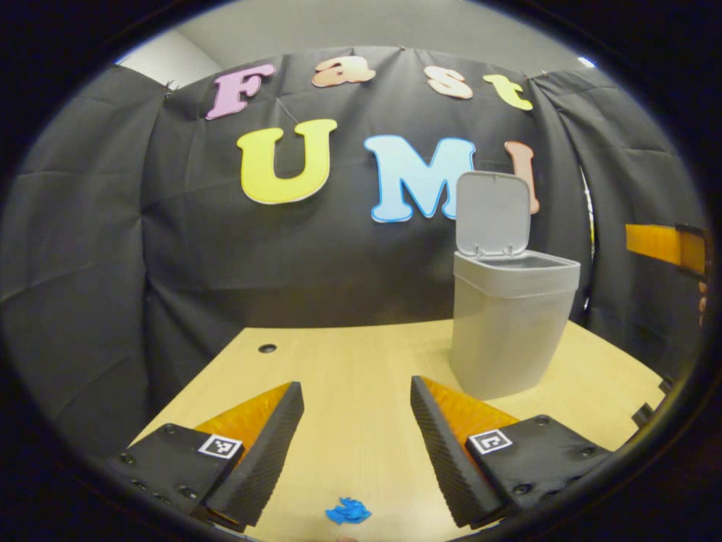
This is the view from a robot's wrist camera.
How far apart, point to point, are the wooden bench at (360, 360) and the spot at (404, 413) (cm)? Leave out the unit. -> 23.5
how far between the spot at (205, 402) and the spot at (251, 168)
Answer in cm. Leave out the unit. -> 80.9
90 cm: is the wooden bench at (360, 360) farther than that from the camera? -> no
The spot at (398, 456) to the spot at (475, 144), how far (cm)? Leave out the unit. -> 110.5
